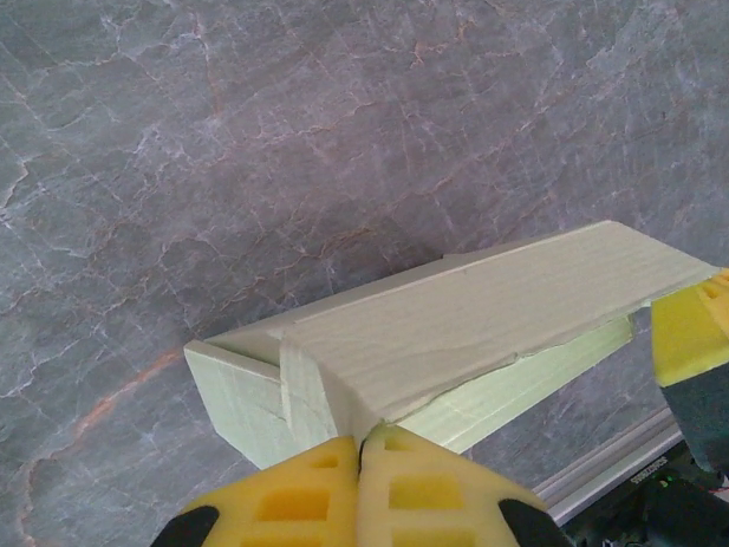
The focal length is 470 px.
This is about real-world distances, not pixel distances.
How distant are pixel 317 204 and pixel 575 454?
283 mm

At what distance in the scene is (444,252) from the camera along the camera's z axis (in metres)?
0.27

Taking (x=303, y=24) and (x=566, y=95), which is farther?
(x=566, y=95)

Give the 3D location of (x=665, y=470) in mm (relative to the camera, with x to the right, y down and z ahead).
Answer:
(262, 171, 405)

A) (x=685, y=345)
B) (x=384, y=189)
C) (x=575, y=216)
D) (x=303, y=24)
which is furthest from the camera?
(x=575, y=216)

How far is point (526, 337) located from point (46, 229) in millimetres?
182

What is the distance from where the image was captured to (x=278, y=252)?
0.738 feet

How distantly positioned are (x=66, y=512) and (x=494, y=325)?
0.20 metres

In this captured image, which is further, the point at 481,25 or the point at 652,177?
the point at 652,177

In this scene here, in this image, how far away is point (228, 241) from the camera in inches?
8.40

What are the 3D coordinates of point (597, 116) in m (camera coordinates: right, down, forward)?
(0.154, -0.104, 0.310)

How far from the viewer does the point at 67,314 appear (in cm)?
18.8

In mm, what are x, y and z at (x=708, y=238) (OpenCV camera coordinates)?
(287, -30, 391)

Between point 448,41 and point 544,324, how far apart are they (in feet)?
0.62

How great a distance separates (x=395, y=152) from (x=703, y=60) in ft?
0.91

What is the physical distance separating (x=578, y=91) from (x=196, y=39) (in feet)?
0.76

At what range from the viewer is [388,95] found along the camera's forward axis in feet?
0.78

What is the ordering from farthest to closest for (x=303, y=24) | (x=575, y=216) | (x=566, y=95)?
(x=575, y=216)
(x=566, y=95)
(x=303, y=24)

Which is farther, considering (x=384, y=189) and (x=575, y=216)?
(x=575, y=216)

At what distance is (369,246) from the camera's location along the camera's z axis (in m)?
0.25

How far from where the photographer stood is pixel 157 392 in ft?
0.69

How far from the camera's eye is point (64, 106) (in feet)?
0.58

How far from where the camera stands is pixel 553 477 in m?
0.35
